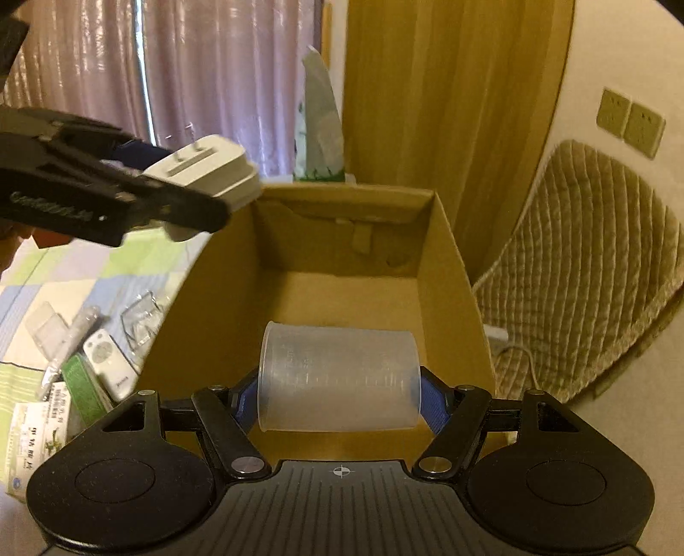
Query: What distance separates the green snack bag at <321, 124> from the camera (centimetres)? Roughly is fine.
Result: ~40 cm
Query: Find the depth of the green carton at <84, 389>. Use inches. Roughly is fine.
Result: ~9 in
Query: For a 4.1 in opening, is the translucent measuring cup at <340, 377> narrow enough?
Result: Yes
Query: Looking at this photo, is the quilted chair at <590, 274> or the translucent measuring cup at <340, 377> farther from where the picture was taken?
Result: The quilted chair
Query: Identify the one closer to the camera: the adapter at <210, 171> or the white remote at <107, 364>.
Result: The adapter
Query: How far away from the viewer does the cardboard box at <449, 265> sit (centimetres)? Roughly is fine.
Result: ~27 cm
